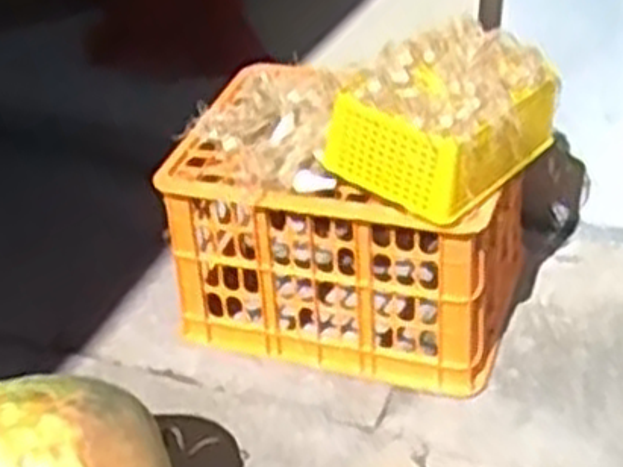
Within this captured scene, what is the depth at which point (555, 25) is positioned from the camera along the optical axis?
1.595 meters

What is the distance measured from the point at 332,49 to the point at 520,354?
1159mm

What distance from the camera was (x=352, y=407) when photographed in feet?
4.803

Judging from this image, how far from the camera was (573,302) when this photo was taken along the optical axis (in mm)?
1627

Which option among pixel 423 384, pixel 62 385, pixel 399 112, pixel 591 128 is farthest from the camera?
pixel 591 128

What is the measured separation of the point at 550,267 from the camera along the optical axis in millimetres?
1704

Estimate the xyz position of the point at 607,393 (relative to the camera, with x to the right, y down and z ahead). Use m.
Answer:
(0.398, 0.216, 1.479)

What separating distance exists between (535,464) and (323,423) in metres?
0.277

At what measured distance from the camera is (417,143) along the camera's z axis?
51.13 inches

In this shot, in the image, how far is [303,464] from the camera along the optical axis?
1.377 metres

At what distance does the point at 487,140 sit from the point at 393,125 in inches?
4.42

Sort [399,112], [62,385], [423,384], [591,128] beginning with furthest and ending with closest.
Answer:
1. [591,128]
2. [423,384]
3. [399,112]
4. [62,385]

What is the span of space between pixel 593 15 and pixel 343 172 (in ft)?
1.545

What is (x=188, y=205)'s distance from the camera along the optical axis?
149.5 cm

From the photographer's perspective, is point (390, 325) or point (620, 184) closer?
point (390, 325)

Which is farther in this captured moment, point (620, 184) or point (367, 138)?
point (620, 184)

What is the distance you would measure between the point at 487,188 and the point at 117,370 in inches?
22.97

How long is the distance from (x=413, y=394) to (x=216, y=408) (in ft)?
0.889

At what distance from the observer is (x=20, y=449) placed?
1062mm

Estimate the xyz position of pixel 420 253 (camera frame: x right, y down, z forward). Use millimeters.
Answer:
(139, 26, 1393)

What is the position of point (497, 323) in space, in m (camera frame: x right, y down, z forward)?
(0.265, 0.128, 1.551)

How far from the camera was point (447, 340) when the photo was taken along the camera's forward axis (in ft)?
4.804

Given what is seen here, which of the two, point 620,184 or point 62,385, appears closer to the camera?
point 62,385
